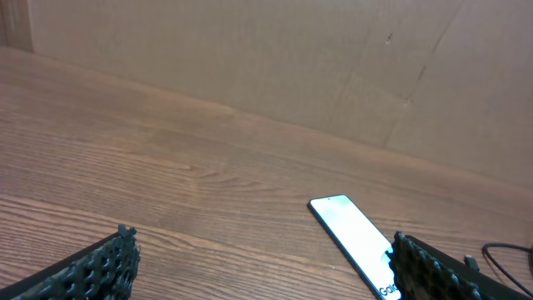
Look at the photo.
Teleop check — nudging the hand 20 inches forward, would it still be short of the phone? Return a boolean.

False

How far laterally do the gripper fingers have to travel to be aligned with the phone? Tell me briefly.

Roughly 4.8 inches to the right for the phone.

